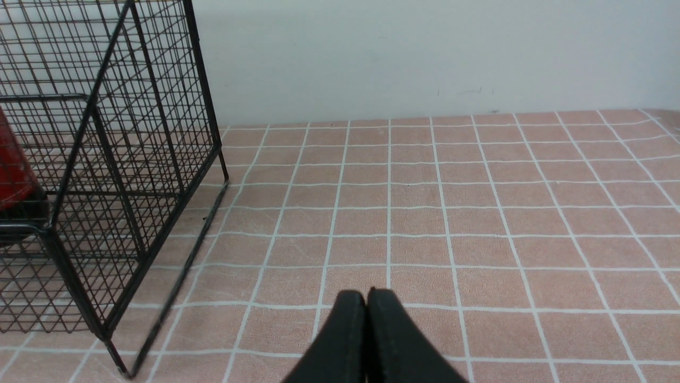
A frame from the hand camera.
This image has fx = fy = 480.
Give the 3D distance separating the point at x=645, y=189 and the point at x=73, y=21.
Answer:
Somewhere around 697 mm.
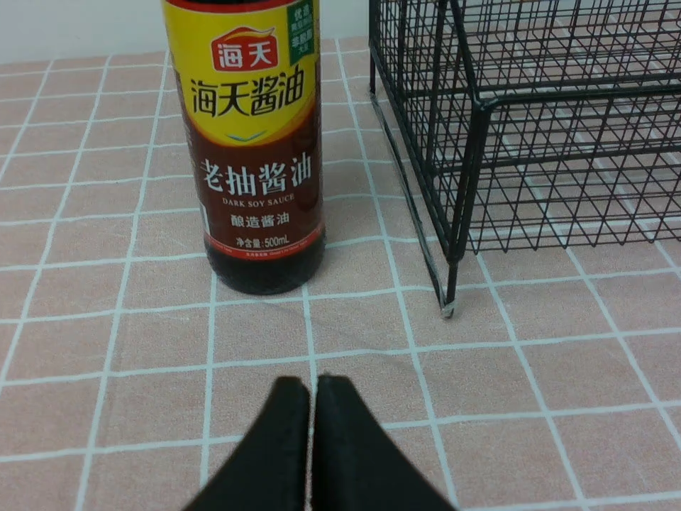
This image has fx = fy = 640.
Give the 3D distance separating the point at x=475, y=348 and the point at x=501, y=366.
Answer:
Somewhere around 15 mm.
